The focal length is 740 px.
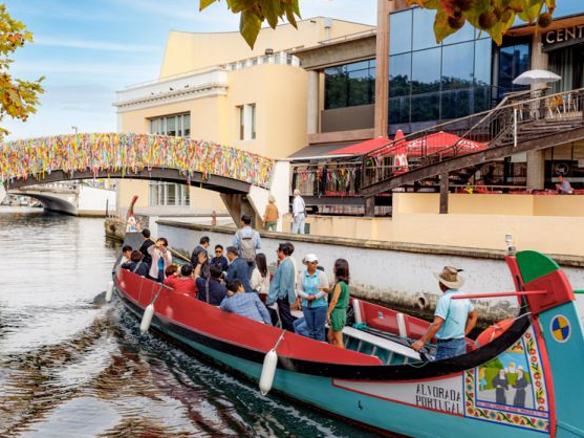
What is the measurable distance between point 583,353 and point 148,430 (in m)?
5.76

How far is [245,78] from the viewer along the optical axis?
141ft

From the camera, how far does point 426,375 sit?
914cm

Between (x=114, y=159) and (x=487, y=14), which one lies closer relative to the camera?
(x=487, y=14)

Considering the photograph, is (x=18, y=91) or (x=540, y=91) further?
(x=540, y=91)

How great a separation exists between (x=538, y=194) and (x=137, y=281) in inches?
486

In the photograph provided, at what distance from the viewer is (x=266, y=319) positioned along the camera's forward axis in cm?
1248

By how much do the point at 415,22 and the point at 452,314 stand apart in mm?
24487

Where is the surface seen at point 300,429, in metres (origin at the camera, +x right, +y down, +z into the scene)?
(0.12, 2.99, 10.44)

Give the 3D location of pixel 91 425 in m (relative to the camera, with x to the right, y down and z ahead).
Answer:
(-2.83, 2.93, 10.24)

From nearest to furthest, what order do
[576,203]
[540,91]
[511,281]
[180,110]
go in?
[511,281] < [576,203] < [540,91] < [180,110]

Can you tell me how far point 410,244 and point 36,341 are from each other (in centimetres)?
896

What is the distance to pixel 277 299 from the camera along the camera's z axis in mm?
13085

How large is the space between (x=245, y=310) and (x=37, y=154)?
1712cm

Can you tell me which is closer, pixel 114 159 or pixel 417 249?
pixel 417 249

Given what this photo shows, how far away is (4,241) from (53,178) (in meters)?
18.3

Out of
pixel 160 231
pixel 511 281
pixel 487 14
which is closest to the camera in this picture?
pixel 487 14

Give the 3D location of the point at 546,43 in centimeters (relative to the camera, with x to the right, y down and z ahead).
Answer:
(909, -627, 2723)

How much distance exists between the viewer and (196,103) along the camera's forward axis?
153ft

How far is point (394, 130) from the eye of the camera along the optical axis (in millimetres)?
33239

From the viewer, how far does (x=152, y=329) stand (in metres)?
16.5

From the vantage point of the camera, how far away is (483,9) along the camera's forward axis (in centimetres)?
323

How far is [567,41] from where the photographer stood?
26.1 m
